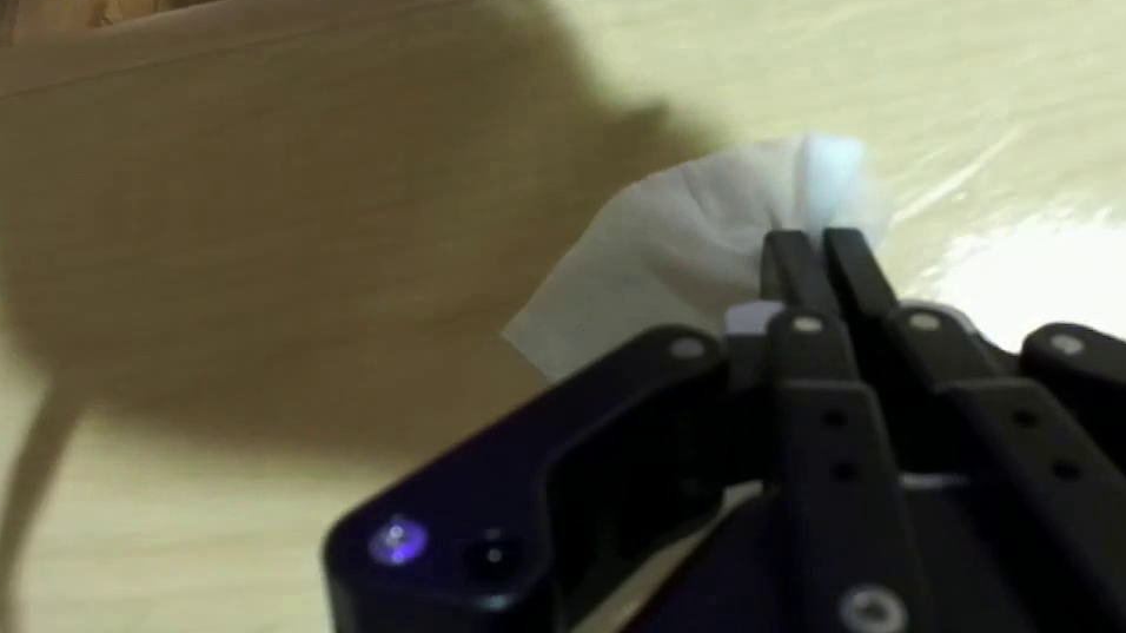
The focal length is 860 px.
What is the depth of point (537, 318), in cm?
18.5
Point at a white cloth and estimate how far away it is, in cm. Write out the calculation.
Position in the image: (656, 269)
Edge pixels: (512, 318), (873, 183)
Size in pixels = √((873 − 512)² + (318 − 183)²) = 385 px
Actual size ≈ 8.1 cm
Distance from the camera = focal length × actual size ÷ size in pixels = 860 × 8.1 ÷ 385 = 18.1 cm
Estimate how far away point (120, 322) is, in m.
0.203
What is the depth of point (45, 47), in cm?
23.7
